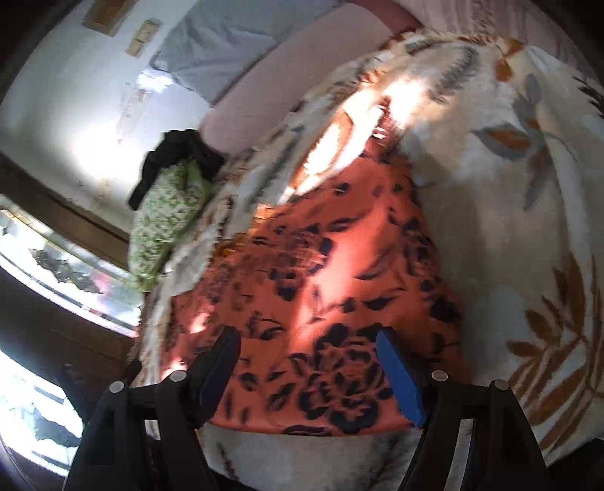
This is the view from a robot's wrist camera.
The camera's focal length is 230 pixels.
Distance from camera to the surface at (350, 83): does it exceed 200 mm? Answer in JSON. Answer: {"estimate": true}
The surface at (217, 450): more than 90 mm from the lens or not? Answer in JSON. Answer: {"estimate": true}
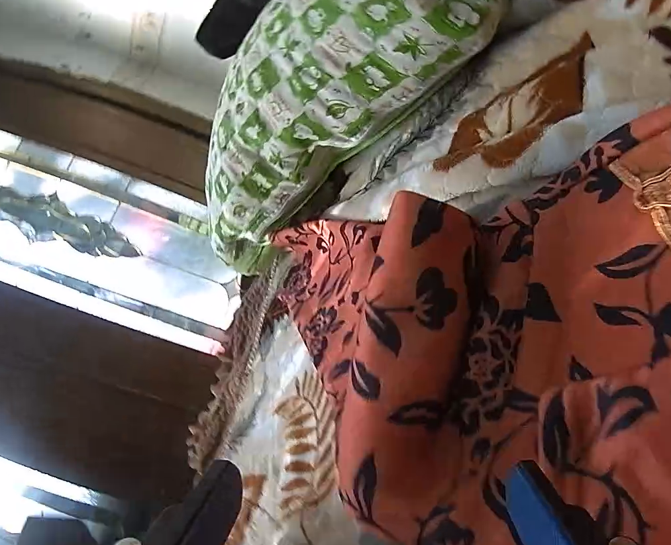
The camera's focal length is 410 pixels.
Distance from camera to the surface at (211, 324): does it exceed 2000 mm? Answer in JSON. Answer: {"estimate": false}
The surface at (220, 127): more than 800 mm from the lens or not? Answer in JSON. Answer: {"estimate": false}
